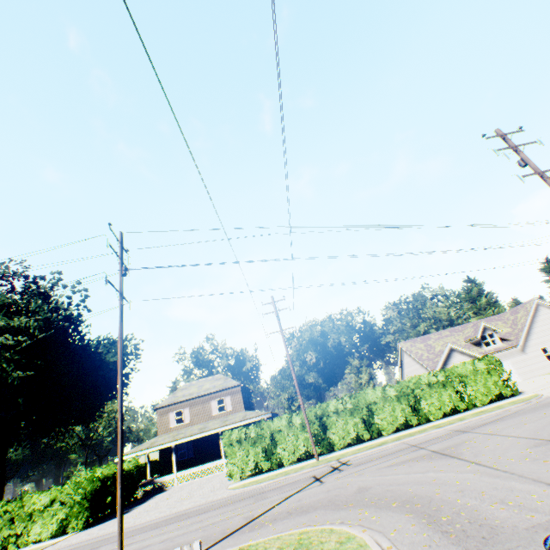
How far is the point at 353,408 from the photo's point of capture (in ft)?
67.1

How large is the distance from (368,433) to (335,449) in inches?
121

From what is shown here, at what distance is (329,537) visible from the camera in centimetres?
693

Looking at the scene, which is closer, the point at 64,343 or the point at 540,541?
the point at 540,541

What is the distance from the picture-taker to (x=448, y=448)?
40.0 ft

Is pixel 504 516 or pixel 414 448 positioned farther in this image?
pixel 414 448

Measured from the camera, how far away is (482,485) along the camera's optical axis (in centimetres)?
754

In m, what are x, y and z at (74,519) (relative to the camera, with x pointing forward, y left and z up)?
(18.12, 13.23, -16.11)

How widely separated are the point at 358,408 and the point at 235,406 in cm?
1612

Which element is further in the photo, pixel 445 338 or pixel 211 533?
pixel 445 338

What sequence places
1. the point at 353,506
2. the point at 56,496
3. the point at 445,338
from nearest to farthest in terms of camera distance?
the point at 353,506 < the point at 56,496 < the point at 445,338

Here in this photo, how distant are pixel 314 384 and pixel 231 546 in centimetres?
6140

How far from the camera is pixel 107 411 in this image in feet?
229

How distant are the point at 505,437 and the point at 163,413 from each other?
1283 inches

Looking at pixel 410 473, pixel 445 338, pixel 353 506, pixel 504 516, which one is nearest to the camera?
pixel 504 516

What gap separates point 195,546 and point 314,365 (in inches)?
2550

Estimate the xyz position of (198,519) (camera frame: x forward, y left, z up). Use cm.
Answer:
(1256, 347, -1117)

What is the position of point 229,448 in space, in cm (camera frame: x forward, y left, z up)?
(1992, 333, -1254)

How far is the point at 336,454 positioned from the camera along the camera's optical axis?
717 inches

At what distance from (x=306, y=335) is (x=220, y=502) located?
2129 inches

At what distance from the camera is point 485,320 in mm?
37219

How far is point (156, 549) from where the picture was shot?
10.2 m

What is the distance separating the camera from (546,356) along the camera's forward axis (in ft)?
127
